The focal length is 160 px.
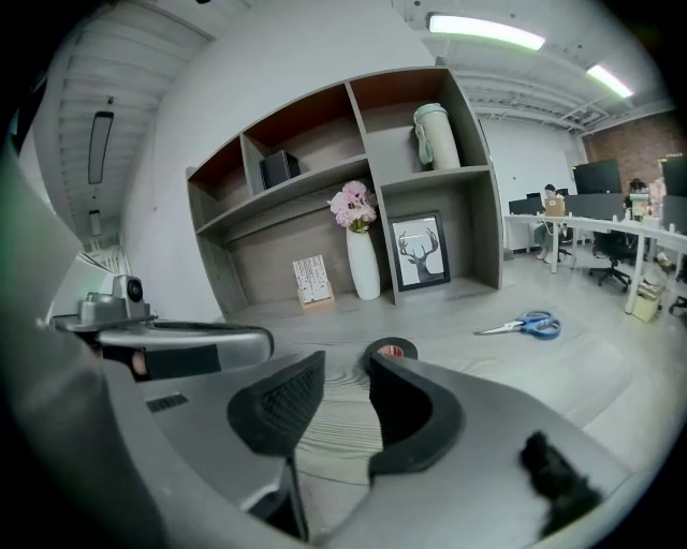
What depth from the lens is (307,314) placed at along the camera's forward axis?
0.43m

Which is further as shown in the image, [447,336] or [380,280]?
[380,280]

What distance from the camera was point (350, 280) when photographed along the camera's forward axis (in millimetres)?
513

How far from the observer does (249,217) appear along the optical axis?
49.6 centimetres

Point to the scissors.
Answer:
[522,324]

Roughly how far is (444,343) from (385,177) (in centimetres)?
42.0

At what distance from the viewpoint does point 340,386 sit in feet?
0.62

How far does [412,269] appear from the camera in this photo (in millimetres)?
426

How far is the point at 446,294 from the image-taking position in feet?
1.17

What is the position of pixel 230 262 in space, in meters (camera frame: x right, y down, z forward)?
(-0.483, -0.050, 0.581)

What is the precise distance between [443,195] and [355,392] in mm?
494

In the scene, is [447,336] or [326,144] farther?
[326,144]

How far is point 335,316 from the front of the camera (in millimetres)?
384

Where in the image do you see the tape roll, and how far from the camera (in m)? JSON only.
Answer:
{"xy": [395, 347], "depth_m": 0.213}

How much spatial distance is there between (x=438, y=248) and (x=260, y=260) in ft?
1.96

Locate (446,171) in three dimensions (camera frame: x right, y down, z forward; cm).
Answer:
(19.7, -20.7, 26.2)

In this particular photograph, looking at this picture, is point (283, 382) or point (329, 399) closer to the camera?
point (283, 382)

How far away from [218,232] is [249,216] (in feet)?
0.59

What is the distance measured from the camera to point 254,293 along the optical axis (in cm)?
61.4
